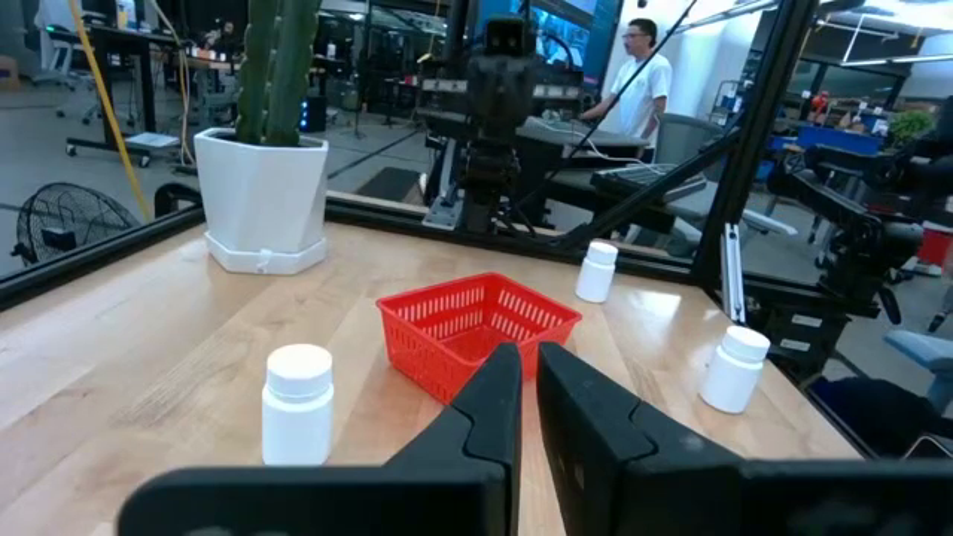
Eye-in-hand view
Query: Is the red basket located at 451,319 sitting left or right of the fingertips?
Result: left
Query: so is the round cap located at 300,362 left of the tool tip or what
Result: yes
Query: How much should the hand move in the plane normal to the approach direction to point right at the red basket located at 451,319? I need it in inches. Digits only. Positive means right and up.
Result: -1.6, -5.8
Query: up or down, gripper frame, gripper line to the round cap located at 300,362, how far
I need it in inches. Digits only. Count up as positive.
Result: -3.5
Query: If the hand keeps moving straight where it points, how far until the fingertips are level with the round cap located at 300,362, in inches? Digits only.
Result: 5.8
